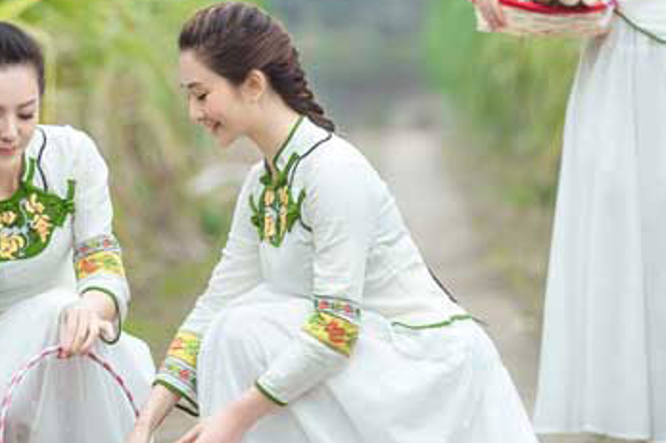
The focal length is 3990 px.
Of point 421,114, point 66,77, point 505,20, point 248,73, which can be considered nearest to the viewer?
point 248,73

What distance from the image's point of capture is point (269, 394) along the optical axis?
570cm

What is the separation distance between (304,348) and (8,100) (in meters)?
0.59

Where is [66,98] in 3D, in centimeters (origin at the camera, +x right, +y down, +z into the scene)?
(-89, -41, 1322)

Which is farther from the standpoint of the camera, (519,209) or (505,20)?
(519,209)

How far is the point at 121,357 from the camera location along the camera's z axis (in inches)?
249

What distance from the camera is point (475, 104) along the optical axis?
2574 cm

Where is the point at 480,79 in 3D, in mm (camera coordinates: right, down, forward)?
(891, -856, 24062)

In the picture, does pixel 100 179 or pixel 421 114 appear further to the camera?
pixel 421 114

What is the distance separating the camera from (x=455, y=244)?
678 inches

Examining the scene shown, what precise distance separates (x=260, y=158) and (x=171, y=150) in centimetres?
959

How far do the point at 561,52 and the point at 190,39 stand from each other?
9401 millimetres

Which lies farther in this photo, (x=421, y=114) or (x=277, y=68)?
(x=421, y=114)

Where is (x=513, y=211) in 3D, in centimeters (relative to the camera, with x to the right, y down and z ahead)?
(88, -5, 1947)

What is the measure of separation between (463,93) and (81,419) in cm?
2233

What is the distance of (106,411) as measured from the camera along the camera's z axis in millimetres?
6232

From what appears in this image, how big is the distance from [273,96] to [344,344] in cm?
43

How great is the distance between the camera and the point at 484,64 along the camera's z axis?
22809 millimetres

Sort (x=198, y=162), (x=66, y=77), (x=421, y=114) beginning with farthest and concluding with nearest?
1. (x=421, y=114)
2. (x=198, y=162)
3. (x=66, y=77)

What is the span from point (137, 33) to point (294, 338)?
8.76 meters

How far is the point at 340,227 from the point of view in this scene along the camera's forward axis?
227 inches

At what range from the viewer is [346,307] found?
5736 mm

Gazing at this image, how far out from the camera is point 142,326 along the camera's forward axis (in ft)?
37.2
